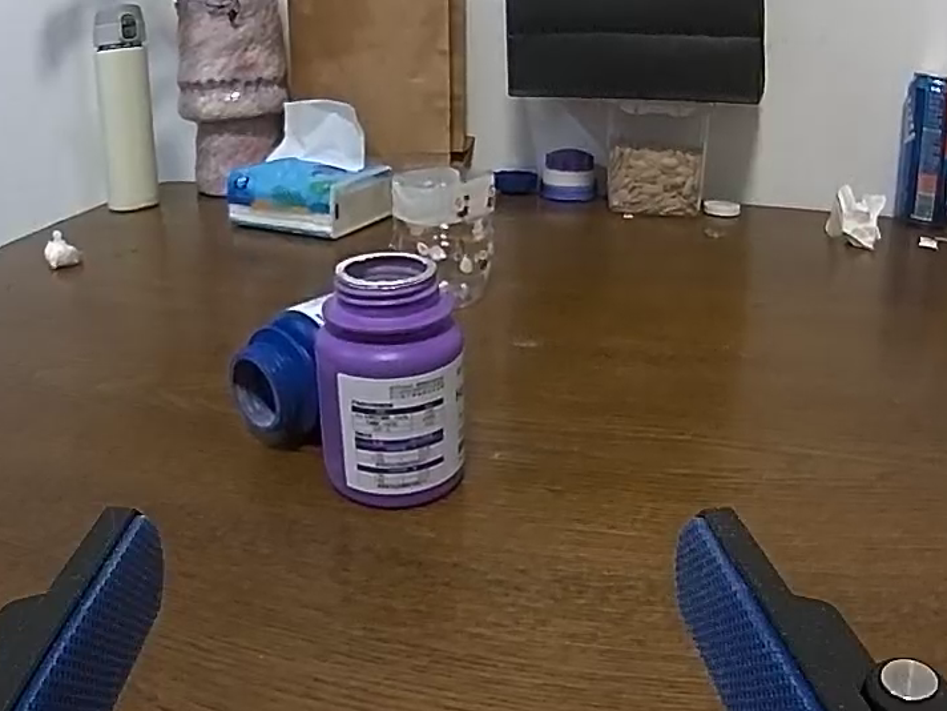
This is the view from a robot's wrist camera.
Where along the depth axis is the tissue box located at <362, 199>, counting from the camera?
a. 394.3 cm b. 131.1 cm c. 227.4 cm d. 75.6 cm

d

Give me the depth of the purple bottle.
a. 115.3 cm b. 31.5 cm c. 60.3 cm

b

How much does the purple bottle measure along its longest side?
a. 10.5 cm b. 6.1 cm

a

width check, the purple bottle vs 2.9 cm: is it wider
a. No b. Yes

b

